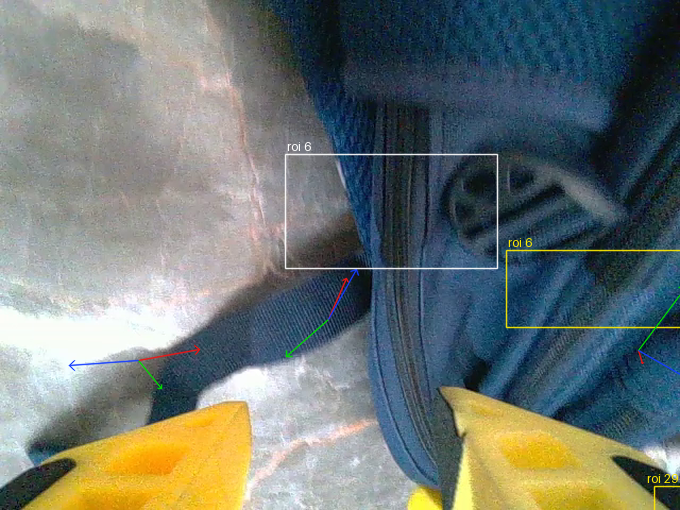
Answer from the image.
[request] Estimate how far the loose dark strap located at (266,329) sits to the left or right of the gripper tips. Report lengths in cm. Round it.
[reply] Roughly 3 cm left for the loose dark strap located at (266,329).
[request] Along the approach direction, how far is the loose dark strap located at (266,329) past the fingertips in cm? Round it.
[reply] About 6 cm.
